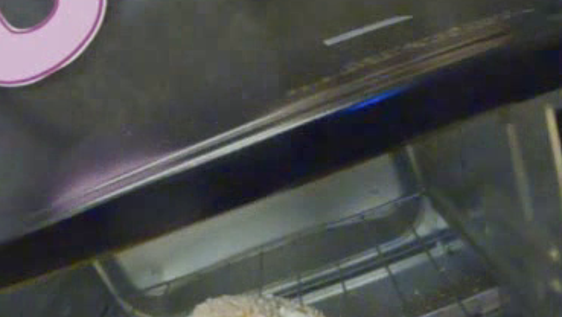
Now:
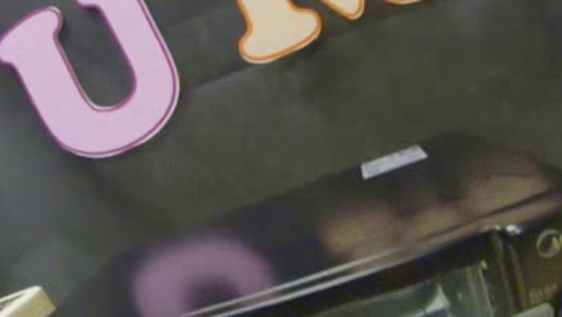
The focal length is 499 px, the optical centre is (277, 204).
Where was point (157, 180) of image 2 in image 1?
[85, 107]
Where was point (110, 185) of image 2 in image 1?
[34, 118]
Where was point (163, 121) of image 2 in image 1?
[89, 38]
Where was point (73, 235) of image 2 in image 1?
out of view
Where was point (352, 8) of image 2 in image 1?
out of view
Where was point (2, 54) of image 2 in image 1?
out of view
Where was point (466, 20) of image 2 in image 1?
out of view
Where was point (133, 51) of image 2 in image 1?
out of view
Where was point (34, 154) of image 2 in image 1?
out of view
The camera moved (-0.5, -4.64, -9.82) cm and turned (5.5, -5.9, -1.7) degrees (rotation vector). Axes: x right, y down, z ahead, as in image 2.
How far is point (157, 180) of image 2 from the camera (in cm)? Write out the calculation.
Match in image 1: (85, 107)
Lens distortion: too large to triangulate
Estimated depth ~ 72.2 cm
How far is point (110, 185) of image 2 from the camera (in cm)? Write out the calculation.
Match in image 1: (34, 118)
Lens distortion: too large to triangulate
Estimated depth ~ 73.4 cm
